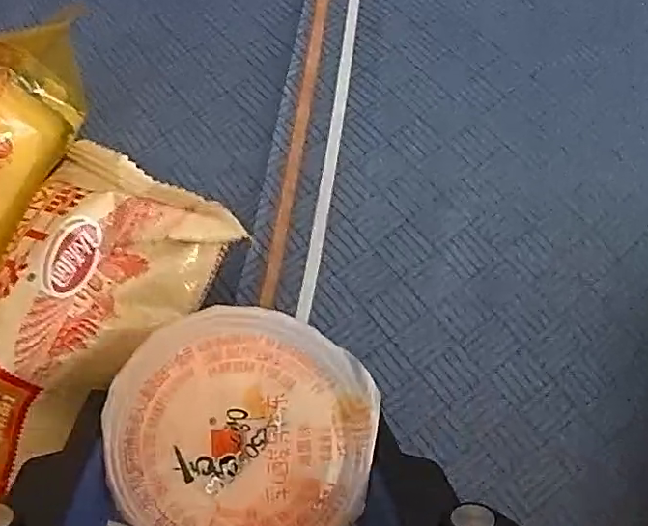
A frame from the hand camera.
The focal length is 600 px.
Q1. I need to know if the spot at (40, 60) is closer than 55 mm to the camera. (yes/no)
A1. No

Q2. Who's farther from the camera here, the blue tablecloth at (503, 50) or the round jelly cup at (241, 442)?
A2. The more distant is the blue tablecloth.

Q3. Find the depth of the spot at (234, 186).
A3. It's 152 mm away.

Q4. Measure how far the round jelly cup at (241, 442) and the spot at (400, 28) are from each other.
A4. It comes to 125 mm.

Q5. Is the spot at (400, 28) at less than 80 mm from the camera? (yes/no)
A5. No

